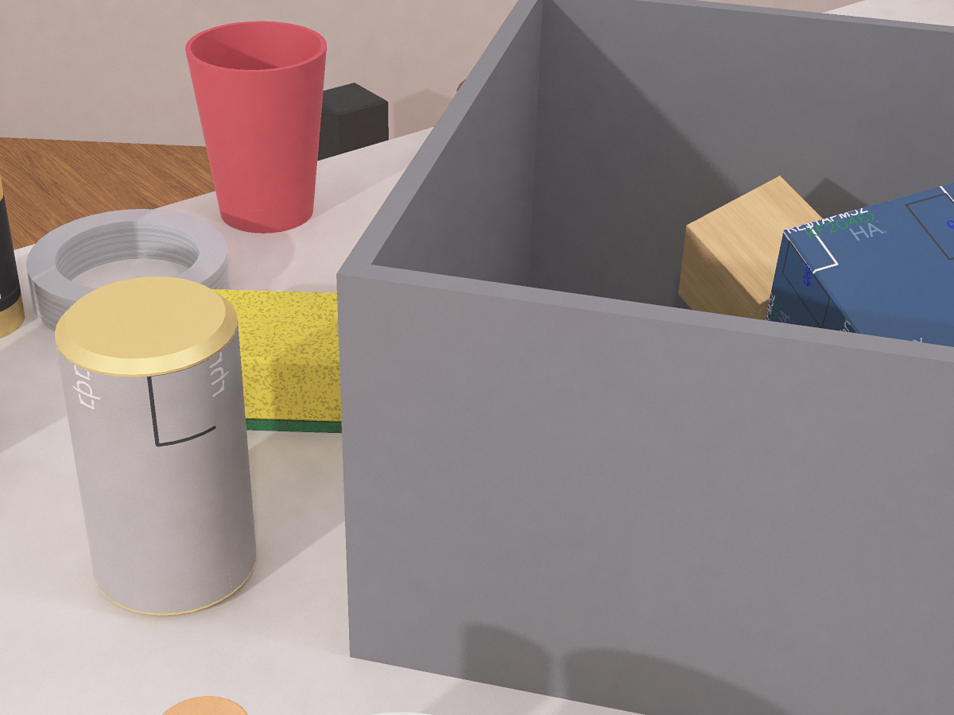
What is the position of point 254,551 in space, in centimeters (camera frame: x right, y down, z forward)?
(-9.1, 8.0, 58.6)

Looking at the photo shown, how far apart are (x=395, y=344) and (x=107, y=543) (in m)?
0.160

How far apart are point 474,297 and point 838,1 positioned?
8.636 feet

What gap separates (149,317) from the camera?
1.716 ft

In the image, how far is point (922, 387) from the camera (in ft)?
1.405

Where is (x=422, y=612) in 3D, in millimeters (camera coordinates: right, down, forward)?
(-20, 95, 528)

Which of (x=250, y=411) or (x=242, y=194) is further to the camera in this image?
(x=242, y=194)

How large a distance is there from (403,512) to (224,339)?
0.091 meters

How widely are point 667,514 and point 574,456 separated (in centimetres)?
3.7

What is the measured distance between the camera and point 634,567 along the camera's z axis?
492 mm

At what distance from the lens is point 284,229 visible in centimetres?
83.9

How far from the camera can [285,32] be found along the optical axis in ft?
2.733

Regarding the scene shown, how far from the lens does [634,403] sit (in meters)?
0.456

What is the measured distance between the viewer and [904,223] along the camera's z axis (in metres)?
0.525

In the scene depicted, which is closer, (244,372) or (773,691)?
(773,691)

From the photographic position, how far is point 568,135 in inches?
28.77

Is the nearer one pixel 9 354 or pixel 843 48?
pixel 843 48
